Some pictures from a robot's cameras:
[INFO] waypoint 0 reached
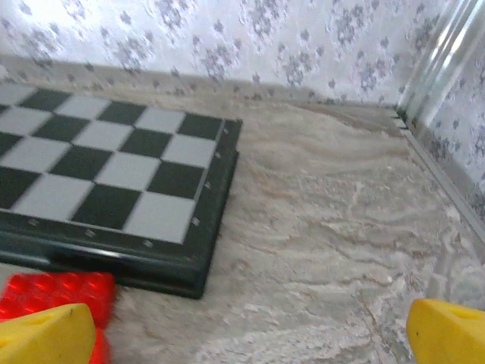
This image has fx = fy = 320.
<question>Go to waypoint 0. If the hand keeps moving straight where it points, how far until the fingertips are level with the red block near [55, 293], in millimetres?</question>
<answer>86</answer>
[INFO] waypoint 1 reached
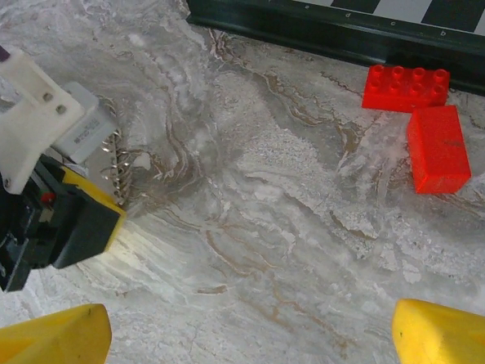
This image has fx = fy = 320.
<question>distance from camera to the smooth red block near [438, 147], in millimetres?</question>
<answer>226</answer>
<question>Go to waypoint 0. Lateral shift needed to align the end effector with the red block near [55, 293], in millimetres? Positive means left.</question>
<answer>123</answer>
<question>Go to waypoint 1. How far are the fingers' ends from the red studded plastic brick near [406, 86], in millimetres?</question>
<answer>250</answer>
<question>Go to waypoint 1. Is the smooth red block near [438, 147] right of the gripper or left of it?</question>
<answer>right</answer>
